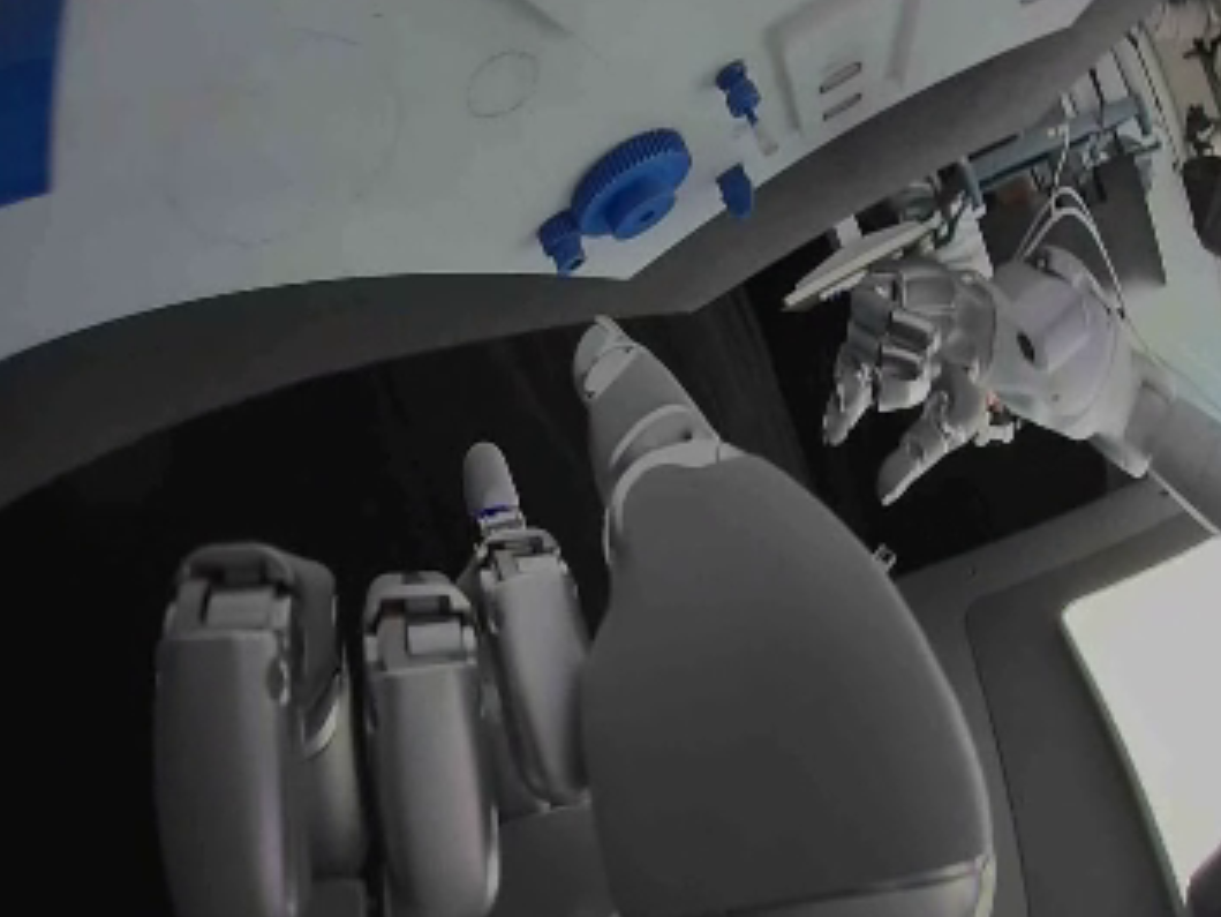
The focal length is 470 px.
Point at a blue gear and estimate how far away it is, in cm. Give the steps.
Position in the image: (634, 185)
Edge pixels: (584, 235), (679, 139)
Span in pixels = √((679 − 584)² + (235 − 139)²) = 135 px
Real span ≈ 5.7 cm
Distance = focal length × real span / span in pixels = 470 × 5.7 / 135 = 19.8 cm
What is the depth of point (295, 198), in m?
0.100
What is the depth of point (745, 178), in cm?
24.9
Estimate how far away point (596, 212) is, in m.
0.196
